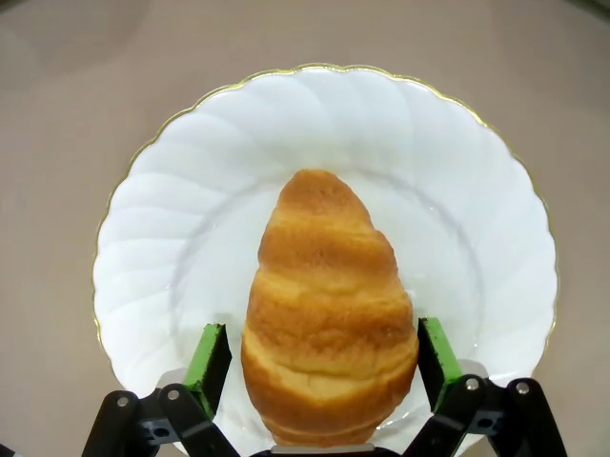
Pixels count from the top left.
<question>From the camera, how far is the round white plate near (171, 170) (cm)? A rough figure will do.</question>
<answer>13 centimeters.</answer>
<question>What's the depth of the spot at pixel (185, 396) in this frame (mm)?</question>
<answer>100 millimeters from the camera.</answer>
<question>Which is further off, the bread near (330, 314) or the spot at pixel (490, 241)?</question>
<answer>The spot at pixel (490, 241) is further.</answer>
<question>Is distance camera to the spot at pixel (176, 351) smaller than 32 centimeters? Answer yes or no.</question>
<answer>Yes</answer>
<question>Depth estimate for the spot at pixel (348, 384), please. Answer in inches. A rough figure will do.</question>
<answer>About 4 inches from the camera.</answer>
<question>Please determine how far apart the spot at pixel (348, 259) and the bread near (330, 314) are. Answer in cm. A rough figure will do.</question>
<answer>Best guess: 2 centimeters.</answer>
